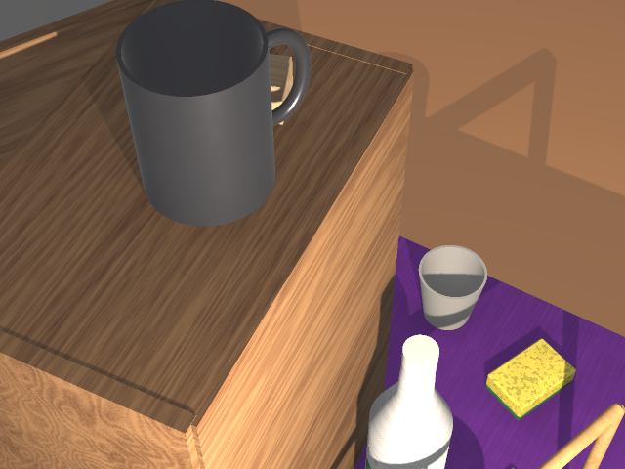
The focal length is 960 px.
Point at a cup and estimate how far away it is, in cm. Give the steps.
Position in the image: (450, 280)
Edges: (453, 245), (453, 329)
Span in pixels = 329 - 245 = 84 px
Actual span ≈ 10.1 cm
Distance from the camera = focal length × actual span / span in pixels = 960 × 10.1 / 84 = 115.4 cm
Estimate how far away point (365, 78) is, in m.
0.70
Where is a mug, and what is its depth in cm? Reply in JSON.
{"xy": [210, 131], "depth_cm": 54.5}
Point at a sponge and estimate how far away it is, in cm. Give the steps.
Position in the image: (529, 378)
Edges: (499, 400), (560, 356)
Span in pixels = √((560 - 499)² + (400 - 356)²) = 75 px
Actual span ≈ 8.9 cm
Distance from the camera = focal length × actual span / span in pixels = 960 × 8.9 / 75 = 113.9 cm
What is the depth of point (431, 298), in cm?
110.5
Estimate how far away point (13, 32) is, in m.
2.13
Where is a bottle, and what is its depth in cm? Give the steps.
Position in the image: (411, 414)
Edges: (375, 400), (448, 405)
Span in pixels = √((448 - 375)² + (405 - 400)²) = 73 px
Actual span ≈ 6.5 cm
Distance from the camera = focal length × actual span / span in pixels = 960 × 6.5 / 73 = 85.5 cm
